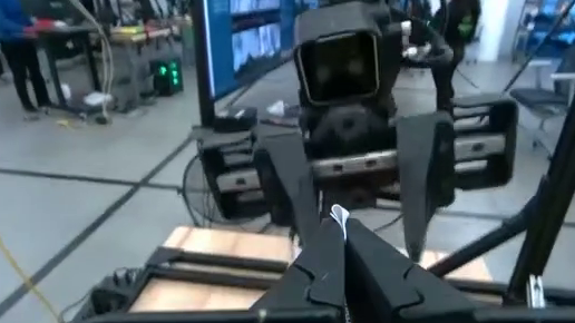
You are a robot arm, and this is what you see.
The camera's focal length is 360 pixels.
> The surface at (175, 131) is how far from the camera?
Roughly 391.8 centimetres.
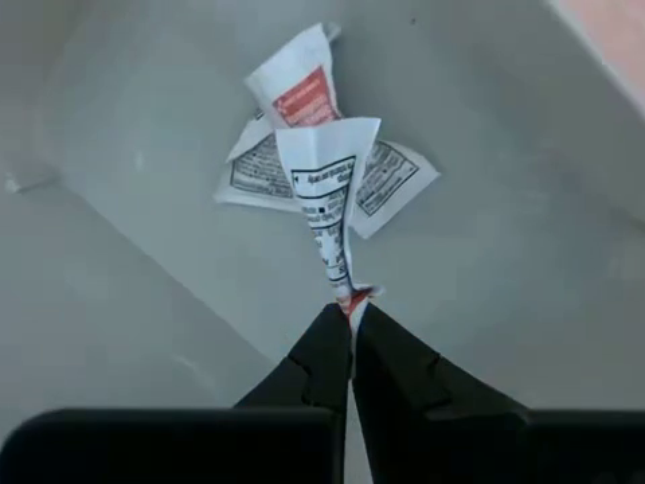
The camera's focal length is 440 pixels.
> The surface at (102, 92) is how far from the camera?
Roughly 13.9 centimetres.
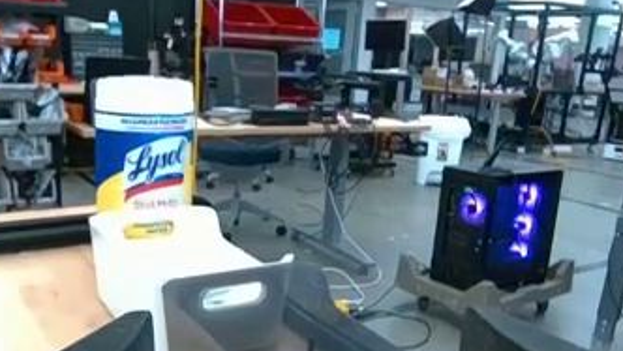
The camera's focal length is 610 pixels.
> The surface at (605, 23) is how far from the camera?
Roughly 521.2 centimetres.
